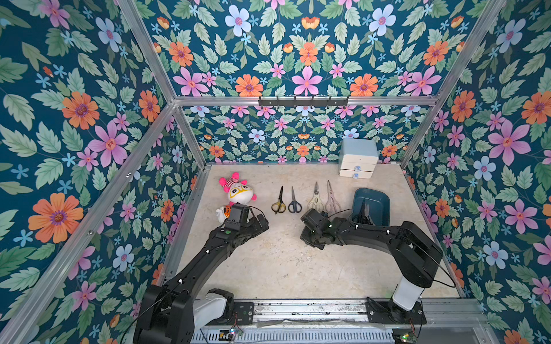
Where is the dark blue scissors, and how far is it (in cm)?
(294, 206), 104.8 cm
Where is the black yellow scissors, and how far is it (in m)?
(279, 206), 1.036 m
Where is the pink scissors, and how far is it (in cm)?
(331, 205), 105.0 cm
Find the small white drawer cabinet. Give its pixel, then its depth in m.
(357, 157), 1.060 m
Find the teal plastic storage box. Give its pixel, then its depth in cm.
(369, 205), 104.2 cm
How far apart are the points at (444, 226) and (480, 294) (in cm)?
28.0
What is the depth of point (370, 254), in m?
0.896
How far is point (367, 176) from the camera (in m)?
1.149
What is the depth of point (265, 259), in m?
0.883
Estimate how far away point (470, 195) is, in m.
0.813
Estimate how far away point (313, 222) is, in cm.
71.1
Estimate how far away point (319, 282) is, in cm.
82.1
